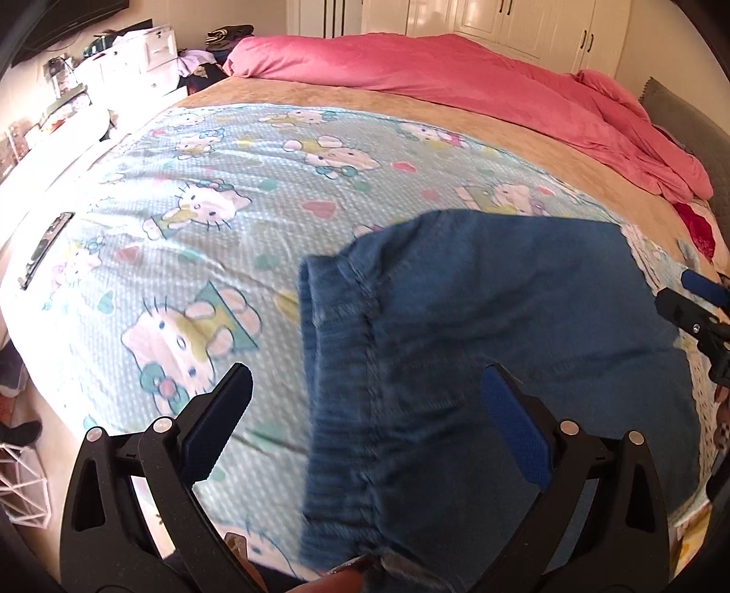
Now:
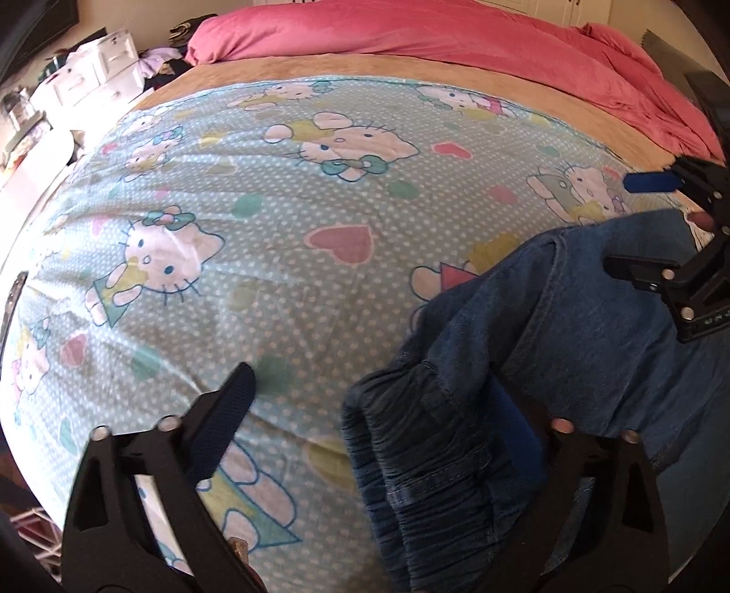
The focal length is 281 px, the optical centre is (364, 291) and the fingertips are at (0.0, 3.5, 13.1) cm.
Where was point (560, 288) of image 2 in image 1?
[439, 233]
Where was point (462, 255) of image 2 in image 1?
[388, 222]
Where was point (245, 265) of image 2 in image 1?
[262, 214]
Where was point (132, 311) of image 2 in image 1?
[183, 232]
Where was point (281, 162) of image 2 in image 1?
[292, 163]
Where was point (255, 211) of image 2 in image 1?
[272, 188]
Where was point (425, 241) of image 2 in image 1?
[368, 213]
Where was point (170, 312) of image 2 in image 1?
[210, 234]
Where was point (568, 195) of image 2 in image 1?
[487, 200]
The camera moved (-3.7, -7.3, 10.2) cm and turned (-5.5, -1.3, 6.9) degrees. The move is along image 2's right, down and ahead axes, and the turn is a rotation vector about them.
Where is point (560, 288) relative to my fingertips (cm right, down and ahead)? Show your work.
In image 1: (439, 233)
Lens distortion: too large to triangulate
Depth by eye ≈ 11.2 cm
Right of the camera ≈ 9.4 cm
Down from the camera ≈ -0.1 cm
Offset = (right, down, depth) − fingertips = (9.4, -0.1, 11.2) − (0.0, 3.5, 13.1) = (9.4, -3.6, -1.9) cm
Is that point where the fingertips would close? no
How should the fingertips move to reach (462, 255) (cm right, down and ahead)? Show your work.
In image 1: (388, 222)
Lens distortion: small
Without the rotation = (388, 222) rotated by (5.5, 1.3, -6.9) degrees = (385, 190)
Shift in x = 385 − 462 = -77 px
Pixels from centre = 385 − 364 = 21 px
Depth = (focal length × move right − pixels from centre × move ahead) ÷ shift = (281 × (-3.7) − 21 × 10.2) ÷ (-77) = (-1039.7 − 214.2) ÷ (-77) = -1253.9 ÷ (-77) = 16.3 cm
Right of the camera ≈ 5.9 cm
Down from the camera ≈ -2.2 cm
Offset = (right, down, depth) − fingertips = (5.9, -2.2, 16.3) − (0.0, 3.5, 13.1) = (5.9, -5.7, 3.2) cm
Is that point where the fingertips would close? no
